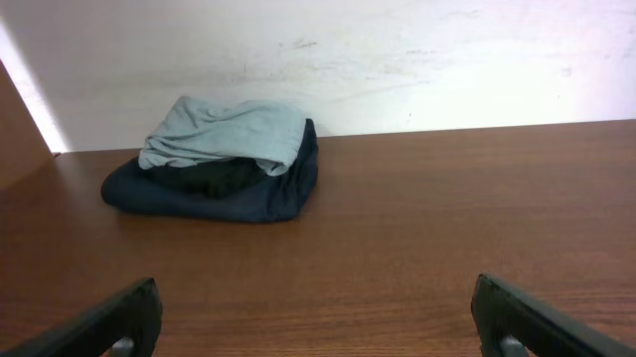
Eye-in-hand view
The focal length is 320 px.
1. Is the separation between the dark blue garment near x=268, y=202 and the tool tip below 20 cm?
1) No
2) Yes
1
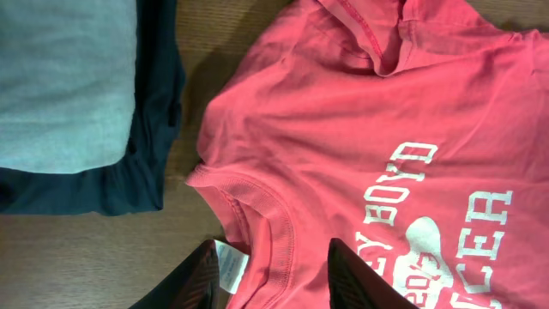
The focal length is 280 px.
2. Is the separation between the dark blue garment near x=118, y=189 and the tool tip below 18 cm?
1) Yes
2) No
1
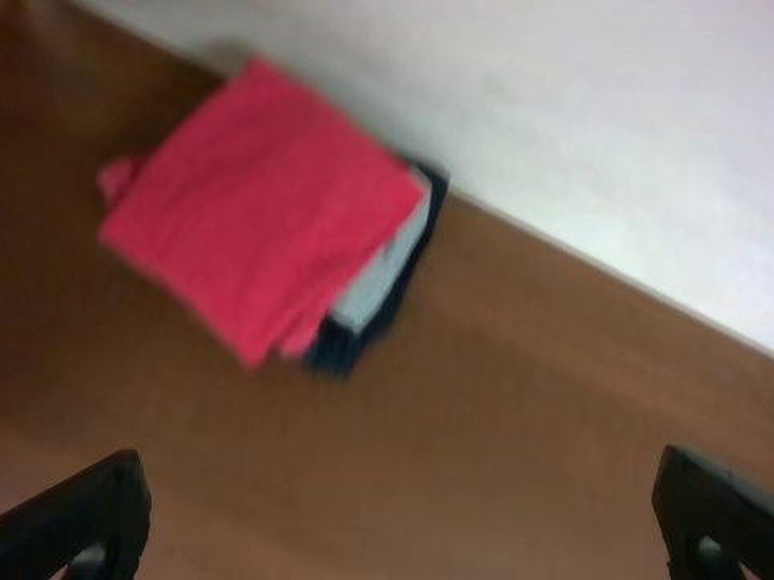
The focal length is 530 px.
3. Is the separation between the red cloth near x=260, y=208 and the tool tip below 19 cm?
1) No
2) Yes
1
